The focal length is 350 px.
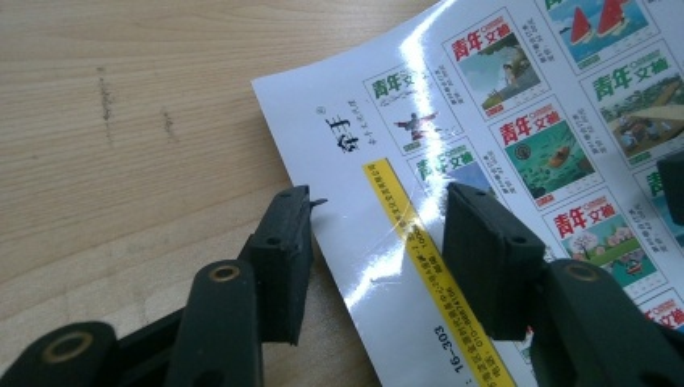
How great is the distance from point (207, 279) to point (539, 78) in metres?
0.129

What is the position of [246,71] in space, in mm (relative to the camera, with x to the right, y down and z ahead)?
(-44, -55, 158)

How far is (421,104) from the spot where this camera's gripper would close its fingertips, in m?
0.052

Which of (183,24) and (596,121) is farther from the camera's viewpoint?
(183,24)

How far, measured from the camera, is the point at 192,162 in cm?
13.1

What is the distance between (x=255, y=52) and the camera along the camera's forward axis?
0.540ft

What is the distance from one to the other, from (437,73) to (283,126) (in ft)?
0.217

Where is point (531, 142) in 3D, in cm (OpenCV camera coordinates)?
(6.8, -1.8, 12.5)

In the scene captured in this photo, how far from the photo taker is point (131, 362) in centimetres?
6.1

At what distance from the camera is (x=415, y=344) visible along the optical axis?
9.1 centimetres

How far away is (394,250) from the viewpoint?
4.05 inches

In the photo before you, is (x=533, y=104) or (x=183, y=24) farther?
(x=183, y=24)

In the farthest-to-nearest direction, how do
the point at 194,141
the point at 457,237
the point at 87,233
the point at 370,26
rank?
1. the point at 370,26
2. the point at 194,141
3. the point at 87,233
4. the point at 457,237

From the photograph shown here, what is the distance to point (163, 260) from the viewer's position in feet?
0.368

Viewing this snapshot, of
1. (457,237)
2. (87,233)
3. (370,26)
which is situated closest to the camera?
(457,237)

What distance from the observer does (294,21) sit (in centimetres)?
18.0

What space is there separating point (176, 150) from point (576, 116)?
0.147 meters

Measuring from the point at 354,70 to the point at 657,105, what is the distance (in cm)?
10.6

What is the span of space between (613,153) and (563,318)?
0.092 m

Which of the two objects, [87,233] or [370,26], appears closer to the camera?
[87,233]

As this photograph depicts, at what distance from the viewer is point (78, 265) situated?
108 mm

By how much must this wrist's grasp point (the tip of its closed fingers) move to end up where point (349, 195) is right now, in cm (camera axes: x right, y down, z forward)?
(-0.7, -0.7, 0.1)

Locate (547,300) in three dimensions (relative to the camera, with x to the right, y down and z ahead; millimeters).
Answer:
(39, 20, 66)

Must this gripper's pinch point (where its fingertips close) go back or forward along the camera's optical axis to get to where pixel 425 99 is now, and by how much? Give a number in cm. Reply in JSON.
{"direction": "forward", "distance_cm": 2.3}

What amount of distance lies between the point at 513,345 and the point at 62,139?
0.163 metres

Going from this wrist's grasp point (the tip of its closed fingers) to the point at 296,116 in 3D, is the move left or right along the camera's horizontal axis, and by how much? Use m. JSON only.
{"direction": "left", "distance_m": 0.027}

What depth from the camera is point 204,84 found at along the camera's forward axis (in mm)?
150
